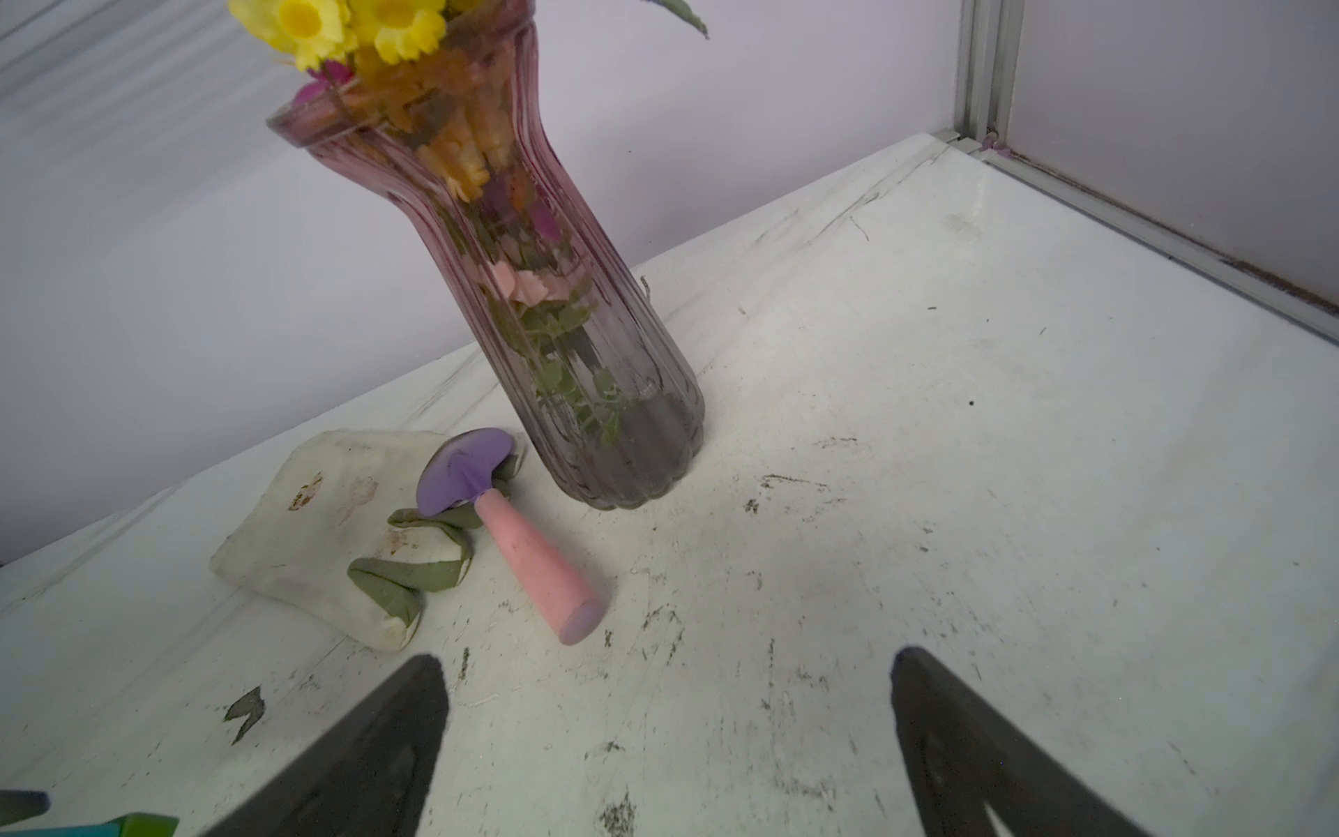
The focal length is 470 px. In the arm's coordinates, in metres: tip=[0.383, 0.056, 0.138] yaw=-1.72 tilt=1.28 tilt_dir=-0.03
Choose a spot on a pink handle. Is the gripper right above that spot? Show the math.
Pink handle: at (569, 605)
Going straight down, the gripper lands at: (777, 781)
Gap right in the picture ≈ -0.082 m
Gap up in the picture ≈ 0.064 m
Picture right, in the arm's axes = (cos(yaw), sin(yaw)) = (cos(-1.72), sin(-1.72)) = (-0.149, -0.989)
Picture up, in the arm's axes = (-sin(yaw), cos(yaw)) = (0.989, -0.149)
Move = gap right · picture right + gap up · picture up = -0.082 · (-0.149, -0.989) + 0.064 · (0.989, -0.149) = (0.076, 0.072) m
Target = tip + move = (0.383, 0.056) + (0.076, 0.072) = (0.459, 0.128) m
Distance to move = √(0.076² + 0.072²) = 0.105 m
Lined up (within 0.02 m)? 0.105 ≥ 0.02, so no
